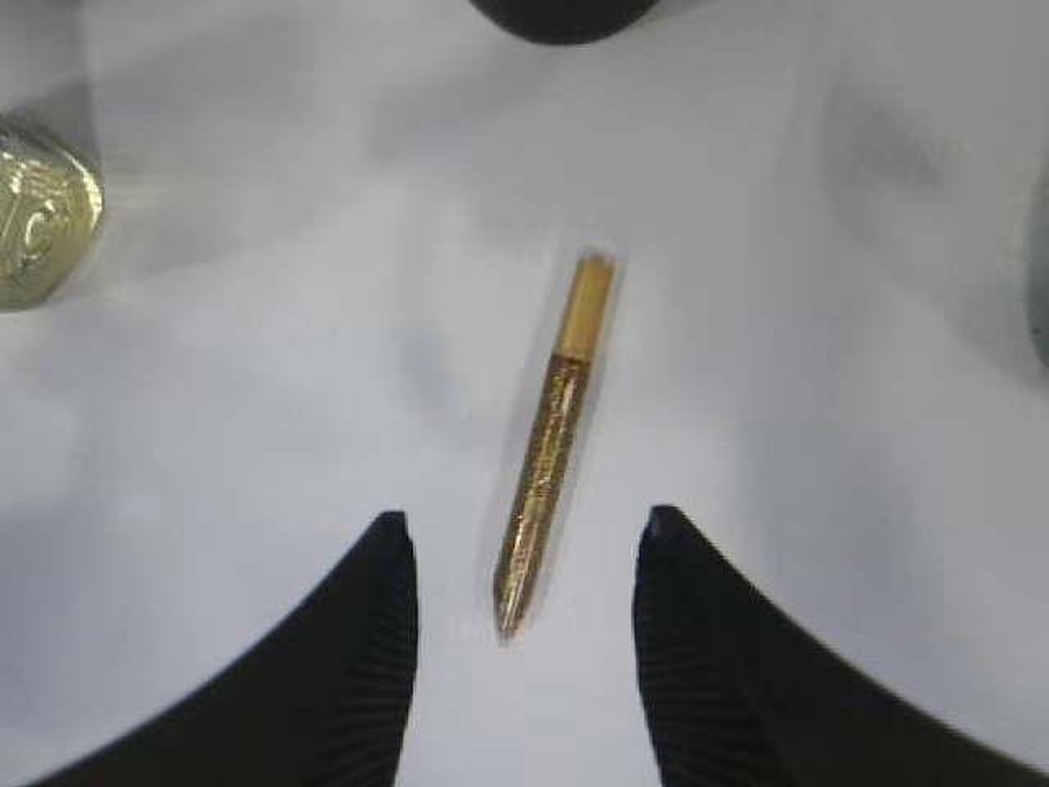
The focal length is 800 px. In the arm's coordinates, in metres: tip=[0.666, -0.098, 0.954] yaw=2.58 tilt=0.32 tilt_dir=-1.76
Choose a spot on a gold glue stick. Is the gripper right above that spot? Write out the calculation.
Gold glue stick: pixel (553, 445)
Where the gripper would land: (564, 384)
Gap right in the image ≈ -0.004 m
Gap up in the image ≈ -0.020 m
Image right, in the arm's axes = (cos(yaw), sin(yaw)) = (cos(2.58), sin(2.58)) = (-0.846, 0.533)
Image up, in the arm's axes = (-sin(yaw), cos(yaw)) = (-0.533, -0.846)
Move = gap right × image right + gap up × image up = -0.004 × (-0.846, 0.533) + (-0.020) × (-0.533, -0.846) = (0.014, 0.015) m
Target = tip + move = (0.666, -0.098) + (0.014, 0.015) = (0.680, -0.083) m
Distance to move = √(0.014² + 0.015²) = 0.021 m
Lined up (within 0.02 m)? 0.021 ≥ 0.02, so no
